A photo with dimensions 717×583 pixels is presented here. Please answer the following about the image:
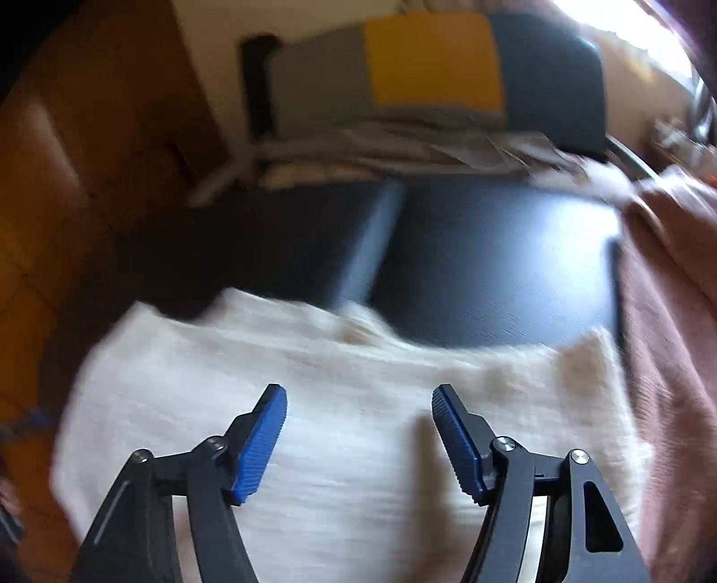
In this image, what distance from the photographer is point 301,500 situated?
10.4 centimetres

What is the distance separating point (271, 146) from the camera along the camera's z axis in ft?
2.331

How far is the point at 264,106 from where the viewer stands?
744 millimetres

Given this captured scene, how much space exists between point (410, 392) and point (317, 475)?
63 mm

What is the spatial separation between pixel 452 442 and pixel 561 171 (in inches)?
22.60

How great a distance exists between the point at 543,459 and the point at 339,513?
0.089 m

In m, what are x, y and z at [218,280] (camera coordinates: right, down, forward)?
(-0.153, -0.030, 0.277)

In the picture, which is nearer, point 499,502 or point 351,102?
point 499,502

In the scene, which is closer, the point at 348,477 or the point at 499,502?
the point at 499,502

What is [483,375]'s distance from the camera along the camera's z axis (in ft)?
0.432

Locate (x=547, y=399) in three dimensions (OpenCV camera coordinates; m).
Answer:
(0.101, 0.049, 0.113)

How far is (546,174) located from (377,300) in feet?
1.523

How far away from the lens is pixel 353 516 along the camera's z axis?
0.321ft

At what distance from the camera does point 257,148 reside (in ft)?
2.411

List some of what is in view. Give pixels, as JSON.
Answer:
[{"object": "pink garment", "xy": [663, 323]}, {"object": "table", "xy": [493, 259]}]

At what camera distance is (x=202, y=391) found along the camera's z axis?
0.145m

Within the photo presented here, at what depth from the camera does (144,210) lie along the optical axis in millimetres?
750

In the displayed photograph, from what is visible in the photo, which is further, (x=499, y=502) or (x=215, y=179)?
(x=215, y=179)
